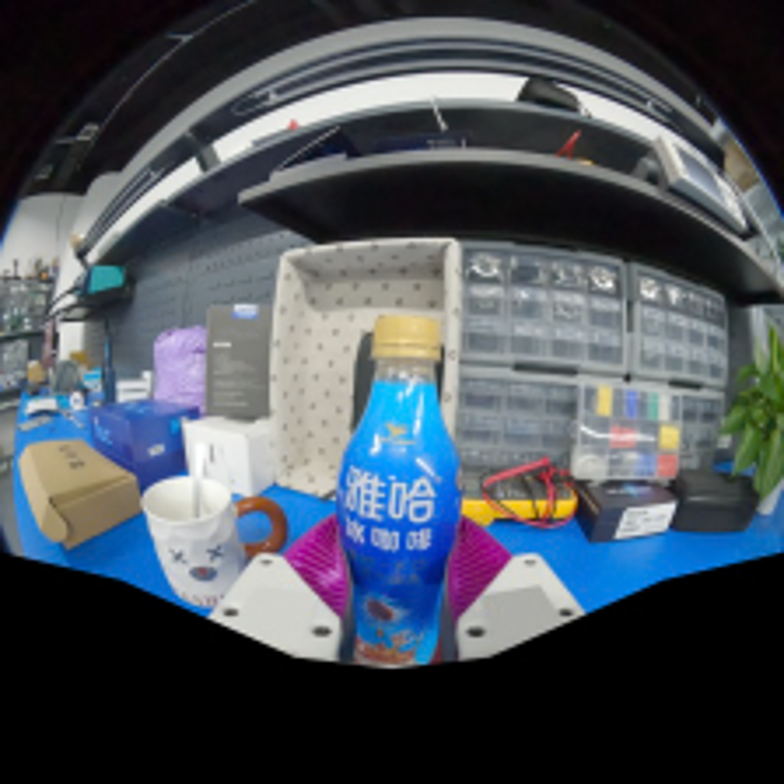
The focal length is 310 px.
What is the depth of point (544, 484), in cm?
36.9
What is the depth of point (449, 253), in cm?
33.7
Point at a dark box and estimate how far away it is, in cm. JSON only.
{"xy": [631, 512], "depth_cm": 26.0}
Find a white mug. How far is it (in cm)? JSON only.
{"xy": [194, 530], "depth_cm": 15.7}
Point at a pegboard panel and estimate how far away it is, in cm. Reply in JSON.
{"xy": [243, 271], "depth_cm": 73.0}
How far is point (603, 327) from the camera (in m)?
0.37
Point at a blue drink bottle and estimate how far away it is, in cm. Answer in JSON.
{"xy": [397, 491], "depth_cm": 10.2}
